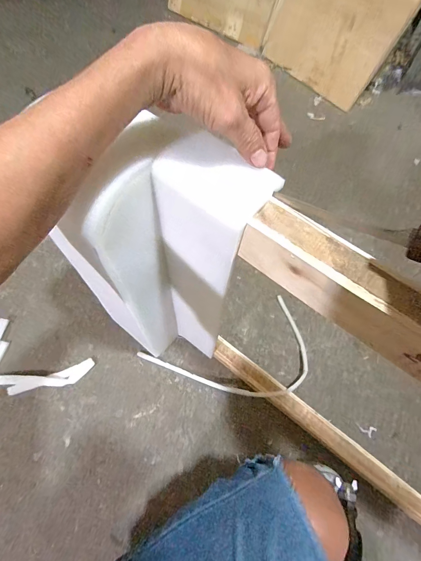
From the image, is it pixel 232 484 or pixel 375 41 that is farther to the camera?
pixel 375 41

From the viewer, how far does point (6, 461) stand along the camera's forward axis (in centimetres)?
63.9

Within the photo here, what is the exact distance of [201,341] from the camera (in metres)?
0.720

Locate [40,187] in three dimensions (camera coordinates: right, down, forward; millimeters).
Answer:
(-110, -60, 194)

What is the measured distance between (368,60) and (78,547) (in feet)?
5.365

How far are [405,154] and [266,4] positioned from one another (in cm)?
88.1

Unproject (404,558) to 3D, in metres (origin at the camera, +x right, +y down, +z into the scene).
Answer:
(0.380, 0.544, 0.589)

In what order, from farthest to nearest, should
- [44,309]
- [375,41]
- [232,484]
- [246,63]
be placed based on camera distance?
[375,41] → [44,309] → [232,484] → [246,63]

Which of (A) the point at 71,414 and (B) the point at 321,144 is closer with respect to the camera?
(A) the point at 71,414

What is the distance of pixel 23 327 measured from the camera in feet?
2.542

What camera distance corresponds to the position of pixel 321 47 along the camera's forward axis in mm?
1178

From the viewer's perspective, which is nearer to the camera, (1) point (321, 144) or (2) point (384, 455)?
(2) point (384, 455)

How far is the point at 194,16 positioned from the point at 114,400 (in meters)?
1.753

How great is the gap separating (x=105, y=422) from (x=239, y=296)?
0.444 m

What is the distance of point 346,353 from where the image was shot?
755 mm

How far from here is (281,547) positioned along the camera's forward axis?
0.281 meters

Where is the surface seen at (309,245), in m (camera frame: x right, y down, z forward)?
(0.081, -0.028, 0.247)

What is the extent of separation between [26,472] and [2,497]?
0.058 m

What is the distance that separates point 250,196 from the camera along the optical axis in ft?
0.867

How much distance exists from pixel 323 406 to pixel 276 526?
0.477 meters

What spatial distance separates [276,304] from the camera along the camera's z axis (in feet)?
2.689

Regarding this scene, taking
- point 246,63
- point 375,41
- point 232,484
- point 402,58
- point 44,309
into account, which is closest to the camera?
point 246,63

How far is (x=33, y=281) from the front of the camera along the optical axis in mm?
829
